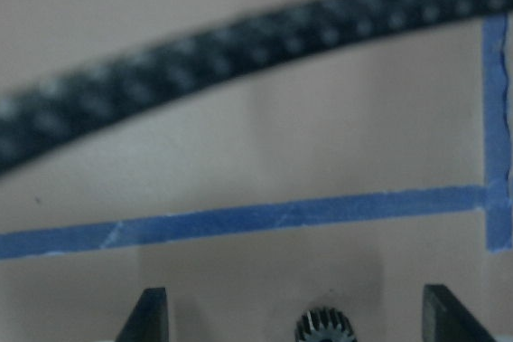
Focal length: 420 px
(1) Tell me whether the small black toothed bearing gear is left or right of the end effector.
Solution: Right, I think.
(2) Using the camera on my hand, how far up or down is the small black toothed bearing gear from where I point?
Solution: Looks like 0.9 centimeters down.
